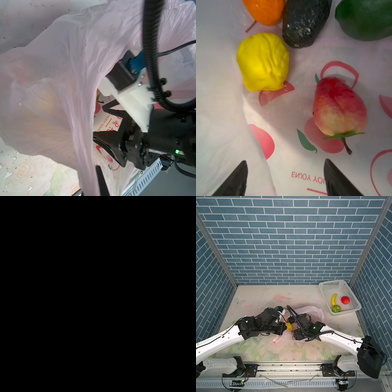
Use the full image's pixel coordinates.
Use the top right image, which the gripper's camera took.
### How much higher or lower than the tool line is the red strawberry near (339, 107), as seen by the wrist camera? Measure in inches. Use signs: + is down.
-1.1

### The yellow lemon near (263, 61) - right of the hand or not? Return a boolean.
false

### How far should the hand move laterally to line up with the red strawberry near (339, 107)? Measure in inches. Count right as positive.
+2.5

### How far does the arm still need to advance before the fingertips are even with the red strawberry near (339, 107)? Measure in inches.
1.7

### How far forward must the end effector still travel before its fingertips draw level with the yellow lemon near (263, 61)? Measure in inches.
2.7

